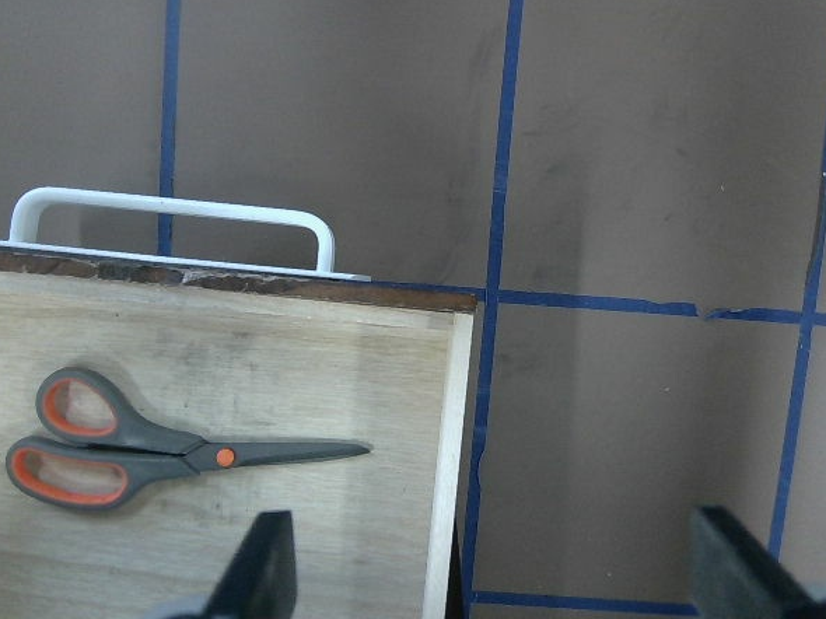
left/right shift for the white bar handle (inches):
left: 8.7
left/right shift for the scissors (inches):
left: 7.5
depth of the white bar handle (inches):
13.2
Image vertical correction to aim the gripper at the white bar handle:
up
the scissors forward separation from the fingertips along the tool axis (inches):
8.1
